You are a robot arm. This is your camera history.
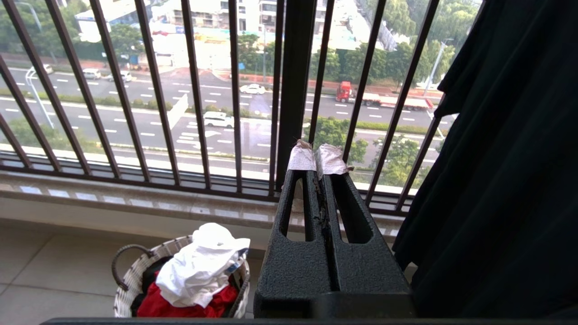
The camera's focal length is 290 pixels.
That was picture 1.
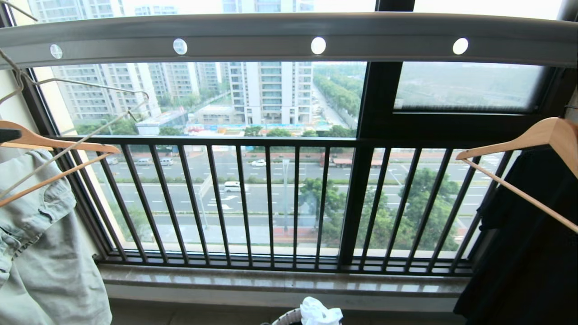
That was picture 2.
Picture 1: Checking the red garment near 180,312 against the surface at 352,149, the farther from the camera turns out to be the surface at 352,149.
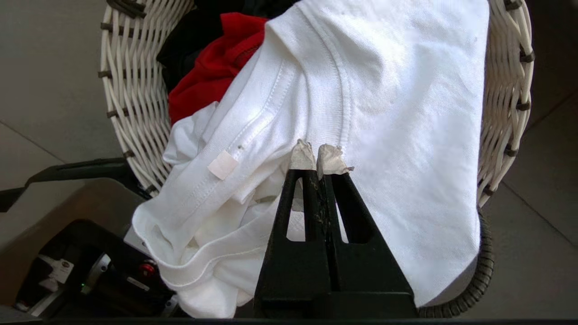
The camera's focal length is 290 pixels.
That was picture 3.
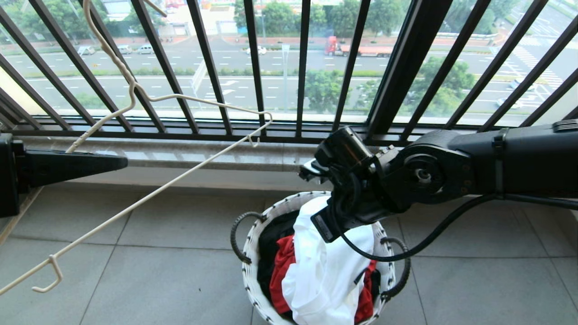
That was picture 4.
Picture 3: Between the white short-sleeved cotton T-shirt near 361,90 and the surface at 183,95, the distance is 7.2 inches.
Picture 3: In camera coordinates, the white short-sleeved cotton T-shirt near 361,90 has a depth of 6.1 inches.
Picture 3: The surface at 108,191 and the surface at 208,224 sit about 11.8 inches from each other.
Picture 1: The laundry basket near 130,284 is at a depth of 35.4 inches.
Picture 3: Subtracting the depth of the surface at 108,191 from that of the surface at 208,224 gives -8.8 inches.
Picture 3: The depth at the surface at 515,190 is 24.2 inches.
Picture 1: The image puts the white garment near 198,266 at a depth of 31.5 inches.
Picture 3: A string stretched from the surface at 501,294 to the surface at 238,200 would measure 33.6 inches.
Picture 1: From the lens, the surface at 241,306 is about 33.2 inches away.
